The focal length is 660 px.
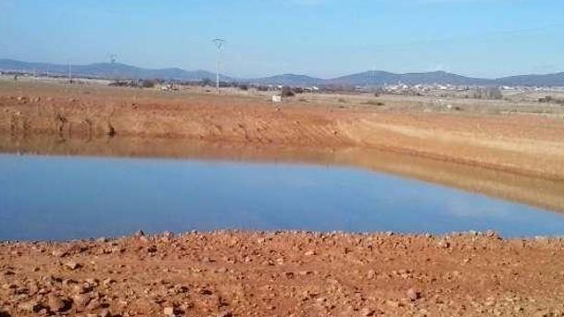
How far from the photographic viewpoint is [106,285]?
22.3 feet

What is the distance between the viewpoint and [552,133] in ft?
116

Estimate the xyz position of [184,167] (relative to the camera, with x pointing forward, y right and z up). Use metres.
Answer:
(27.00, -3.99, -0.36)

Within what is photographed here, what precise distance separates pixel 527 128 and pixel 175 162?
20.9 metres

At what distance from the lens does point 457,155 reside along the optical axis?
34.5m

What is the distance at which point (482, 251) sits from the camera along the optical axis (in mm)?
9728

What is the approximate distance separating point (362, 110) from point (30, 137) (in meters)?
27.9

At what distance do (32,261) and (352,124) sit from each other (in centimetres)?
3633

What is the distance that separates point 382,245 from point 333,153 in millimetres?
26848

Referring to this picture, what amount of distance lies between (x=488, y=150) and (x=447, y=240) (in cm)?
2495

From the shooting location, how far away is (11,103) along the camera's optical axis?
41.0 metres

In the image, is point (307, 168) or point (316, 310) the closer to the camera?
point (316, 310)

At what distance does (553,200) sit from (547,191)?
224cm

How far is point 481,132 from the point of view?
36688mm

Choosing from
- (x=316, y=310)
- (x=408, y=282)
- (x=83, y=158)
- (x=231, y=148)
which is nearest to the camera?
(x=316, y=310)

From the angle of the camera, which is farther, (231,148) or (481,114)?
(481,114)

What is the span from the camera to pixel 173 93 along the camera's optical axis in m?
79.1

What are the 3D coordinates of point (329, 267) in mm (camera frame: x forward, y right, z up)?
(8328, 593, -1369)

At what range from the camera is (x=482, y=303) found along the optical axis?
732 cm

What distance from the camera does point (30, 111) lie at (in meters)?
39.5

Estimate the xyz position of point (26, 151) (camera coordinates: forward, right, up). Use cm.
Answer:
(2997, -1174, 33)

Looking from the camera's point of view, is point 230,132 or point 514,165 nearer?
point 514,165

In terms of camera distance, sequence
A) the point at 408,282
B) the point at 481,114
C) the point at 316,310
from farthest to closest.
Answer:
the point at 481,114 > the point at 408,282 > the point at 316,310
